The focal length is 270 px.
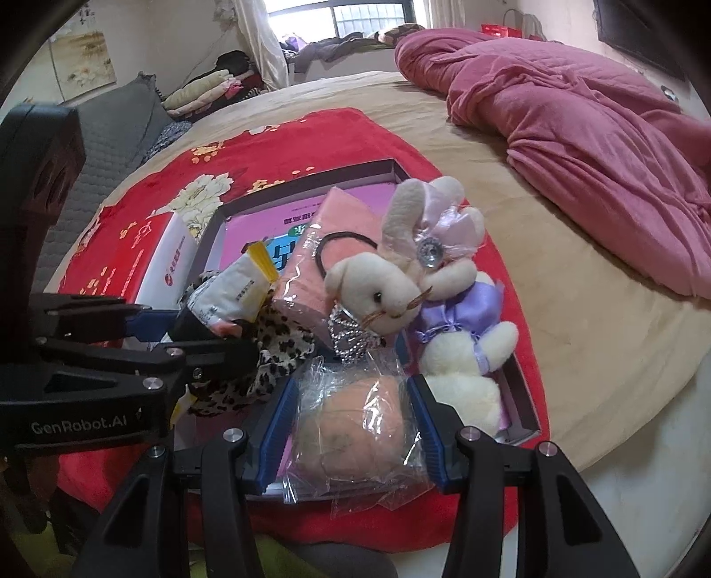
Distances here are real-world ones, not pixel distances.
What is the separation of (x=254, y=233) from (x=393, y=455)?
0.878 ft

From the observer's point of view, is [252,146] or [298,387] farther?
[252,146]

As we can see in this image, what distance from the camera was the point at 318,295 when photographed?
13.4cm

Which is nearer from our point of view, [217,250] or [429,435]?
[429,435]

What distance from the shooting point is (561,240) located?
0.709ft

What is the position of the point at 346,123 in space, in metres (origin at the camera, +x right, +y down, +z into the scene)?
(-0.013, -0.385, 0.467)

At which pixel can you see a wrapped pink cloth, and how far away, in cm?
(328, 258), 14.5 cm

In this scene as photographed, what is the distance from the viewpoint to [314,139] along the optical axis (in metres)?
0.443

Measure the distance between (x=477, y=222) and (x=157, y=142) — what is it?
171.9cm

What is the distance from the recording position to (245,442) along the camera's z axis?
0.072m

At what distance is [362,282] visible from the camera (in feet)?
0.403

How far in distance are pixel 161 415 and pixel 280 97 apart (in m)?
1.463

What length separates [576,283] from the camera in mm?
186

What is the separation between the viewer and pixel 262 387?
0.129m

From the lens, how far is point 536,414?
104mm

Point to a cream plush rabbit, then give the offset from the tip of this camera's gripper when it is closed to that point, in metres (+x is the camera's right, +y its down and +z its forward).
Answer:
(391, 283), offset (0.016, -0.048, -0.009)

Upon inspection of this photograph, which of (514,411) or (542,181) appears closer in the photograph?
(514,411)

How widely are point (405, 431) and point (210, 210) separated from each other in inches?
15.89

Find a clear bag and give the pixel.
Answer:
(351, 427)

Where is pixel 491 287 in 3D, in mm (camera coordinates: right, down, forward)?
(77, -13, 137)
